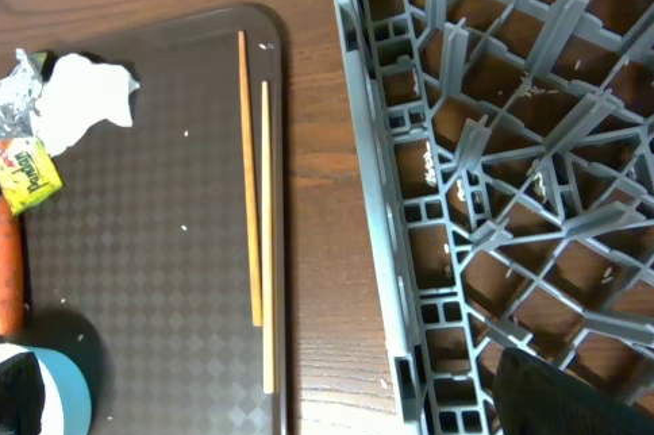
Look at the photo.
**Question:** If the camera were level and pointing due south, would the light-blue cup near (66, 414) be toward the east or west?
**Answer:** east

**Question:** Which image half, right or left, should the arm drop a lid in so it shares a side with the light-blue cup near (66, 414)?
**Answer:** left

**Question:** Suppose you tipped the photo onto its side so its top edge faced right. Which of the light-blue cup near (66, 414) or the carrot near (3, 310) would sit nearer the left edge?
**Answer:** the light-blue cup

